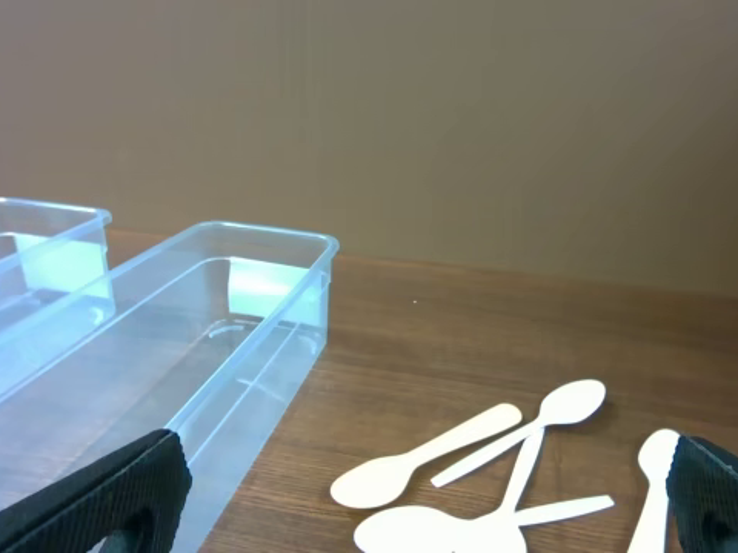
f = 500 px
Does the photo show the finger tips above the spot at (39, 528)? Yes.
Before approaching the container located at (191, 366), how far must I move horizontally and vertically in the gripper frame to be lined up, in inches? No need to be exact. 8 inches to the left, 7 inches down.
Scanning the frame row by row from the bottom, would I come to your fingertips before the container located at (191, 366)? Yes.
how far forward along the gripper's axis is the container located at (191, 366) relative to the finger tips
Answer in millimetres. 271 millimetres.
